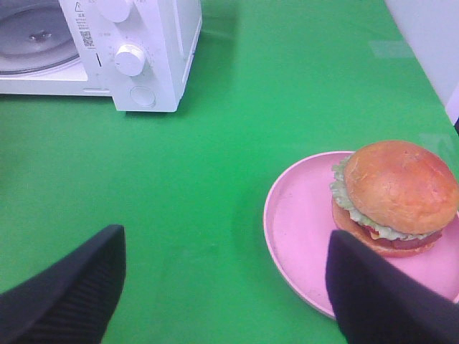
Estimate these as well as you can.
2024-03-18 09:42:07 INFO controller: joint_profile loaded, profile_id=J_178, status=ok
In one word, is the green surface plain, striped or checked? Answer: Plain
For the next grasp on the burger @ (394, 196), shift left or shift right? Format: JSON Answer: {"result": "right"}
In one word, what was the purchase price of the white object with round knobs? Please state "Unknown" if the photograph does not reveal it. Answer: Unknown
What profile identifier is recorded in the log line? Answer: J_178
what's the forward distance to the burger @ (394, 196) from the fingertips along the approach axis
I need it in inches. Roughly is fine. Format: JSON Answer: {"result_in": 8}
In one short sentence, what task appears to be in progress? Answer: The gripper appears to be picking up a burger from a pink plate or placing it there.
